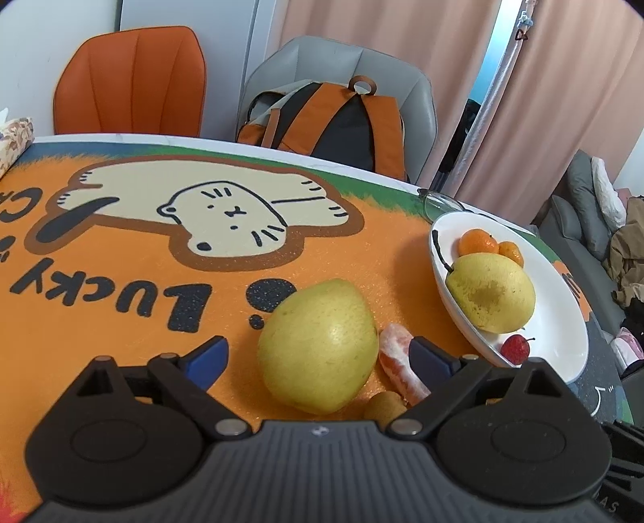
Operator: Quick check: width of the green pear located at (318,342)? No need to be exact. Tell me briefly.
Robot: roughly 58 millimeters
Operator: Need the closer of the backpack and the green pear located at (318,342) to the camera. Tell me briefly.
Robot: the green pear
